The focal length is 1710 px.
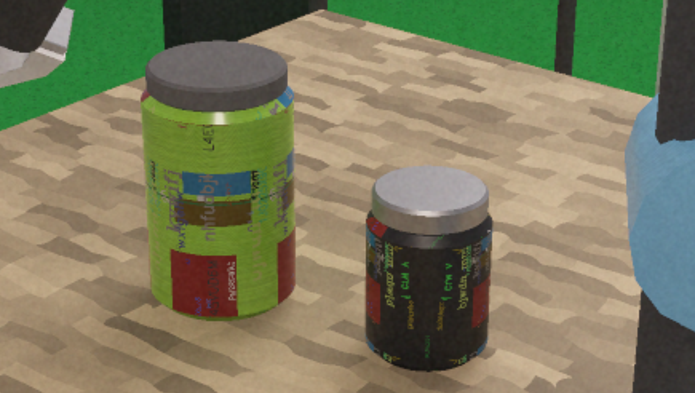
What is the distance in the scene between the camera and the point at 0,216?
1.145 m

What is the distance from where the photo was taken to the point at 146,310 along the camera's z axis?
102.6 centimetres

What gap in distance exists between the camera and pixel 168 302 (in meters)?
1.015

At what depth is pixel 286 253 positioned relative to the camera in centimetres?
101.6

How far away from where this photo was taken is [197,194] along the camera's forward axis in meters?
0.974

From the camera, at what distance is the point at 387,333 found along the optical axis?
3.128ft

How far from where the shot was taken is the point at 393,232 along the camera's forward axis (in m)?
0.931

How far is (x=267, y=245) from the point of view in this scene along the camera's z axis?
0.998m

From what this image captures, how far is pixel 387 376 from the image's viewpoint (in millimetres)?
956
